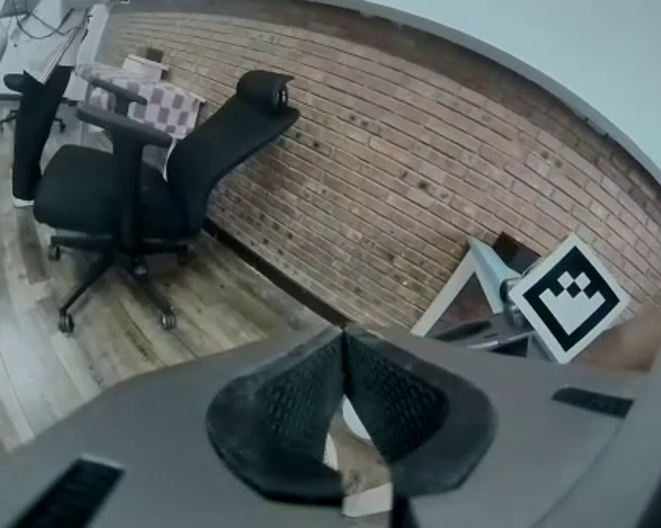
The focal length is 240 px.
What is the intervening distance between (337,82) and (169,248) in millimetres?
1098

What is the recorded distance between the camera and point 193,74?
107.4cm

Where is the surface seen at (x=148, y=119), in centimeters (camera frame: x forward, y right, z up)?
(87.6, -93.5, 66.9)

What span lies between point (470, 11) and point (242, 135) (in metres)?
0.972

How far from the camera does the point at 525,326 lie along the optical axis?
0.146 meters

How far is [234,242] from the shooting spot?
1.349m

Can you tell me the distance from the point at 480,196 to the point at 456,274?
1.114 feet

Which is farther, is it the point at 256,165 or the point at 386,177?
the point at 256,165

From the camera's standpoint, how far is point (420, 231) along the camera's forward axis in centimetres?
96.0

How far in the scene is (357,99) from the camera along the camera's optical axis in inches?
33.13

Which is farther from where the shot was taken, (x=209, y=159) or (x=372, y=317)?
(x=372, y=317)

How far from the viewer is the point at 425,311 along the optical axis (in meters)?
1.085

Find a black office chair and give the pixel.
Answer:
(141, 196)

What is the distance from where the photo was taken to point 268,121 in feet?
2.417

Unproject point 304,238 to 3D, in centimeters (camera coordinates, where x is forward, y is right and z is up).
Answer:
(117.5, -12.9, 12.3)

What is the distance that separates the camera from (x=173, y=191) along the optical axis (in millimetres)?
844

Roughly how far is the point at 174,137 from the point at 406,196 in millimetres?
1287
